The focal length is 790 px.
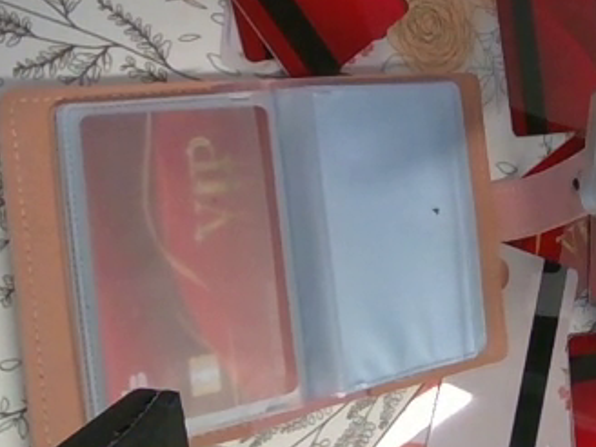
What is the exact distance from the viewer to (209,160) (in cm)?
23.1

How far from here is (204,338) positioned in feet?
0.75

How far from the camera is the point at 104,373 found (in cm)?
22.0

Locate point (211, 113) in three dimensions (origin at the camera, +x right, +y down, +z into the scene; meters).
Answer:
(-0.024, -0.032, 0.231)

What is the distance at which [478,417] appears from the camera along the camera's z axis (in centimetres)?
28.2

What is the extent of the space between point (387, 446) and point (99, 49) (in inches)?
6.12

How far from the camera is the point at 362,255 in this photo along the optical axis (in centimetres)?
25.0

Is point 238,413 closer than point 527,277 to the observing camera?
Yes

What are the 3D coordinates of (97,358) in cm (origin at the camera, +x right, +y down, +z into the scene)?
(-5.2, 3.5, 21.9)

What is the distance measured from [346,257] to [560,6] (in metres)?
0.14

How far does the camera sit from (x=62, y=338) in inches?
8.57

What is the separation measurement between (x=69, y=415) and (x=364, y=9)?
152 millimetres

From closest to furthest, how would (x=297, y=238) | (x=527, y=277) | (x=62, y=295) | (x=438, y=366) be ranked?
(x=62, y=295)
(x=297, y=238)
(x=438, y=366)
(x=527, y=277)

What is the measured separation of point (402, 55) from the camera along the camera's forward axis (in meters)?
0.27

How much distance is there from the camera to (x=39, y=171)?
8.47 inches

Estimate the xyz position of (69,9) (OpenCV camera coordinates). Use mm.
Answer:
(-64, -61, 226)

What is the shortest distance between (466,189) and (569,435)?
108 mm

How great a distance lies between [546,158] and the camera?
0.30m

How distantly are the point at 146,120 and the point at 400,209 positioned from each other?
0.09 meters

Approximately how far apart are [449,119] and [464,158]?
1.5cm

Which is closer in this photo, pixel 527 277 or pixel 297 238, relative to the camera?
pixel 297 238

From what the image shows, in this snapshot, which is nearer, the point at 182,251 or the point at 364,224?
the point at 182,251

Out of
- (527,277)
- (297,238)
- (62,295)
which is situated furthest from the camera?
(527,277)
